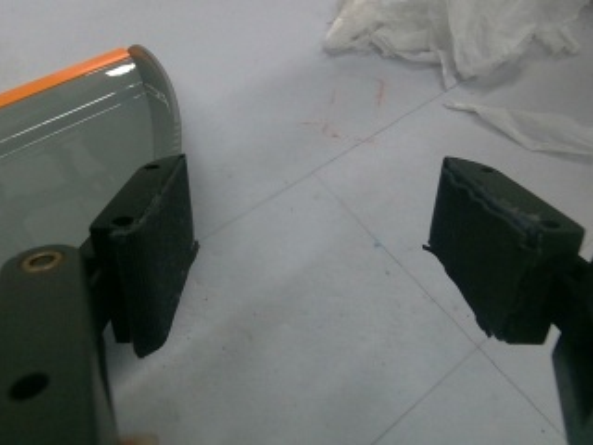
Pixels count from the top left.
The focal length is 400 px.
Query: Looking at this photo, what's the depth of the spot at x=423, y=269? Tell me briefly.
Result: The estimated depth of the spot at x=423, y=269 from the camera is 15.5 centimetres.
Query: Is the distance from the camera to the spot at x=215, y=353 smaller than the distance from the camera to the spot at x=136, y=106?
Result: yes
Query: The spot at x=232, y=234 and the spot at x=423, y=269: distance? Tell me briefly.
Result: The spot at x=232, y=234 and the spot at x=423, y=269 are 7.5 centimetres apart.
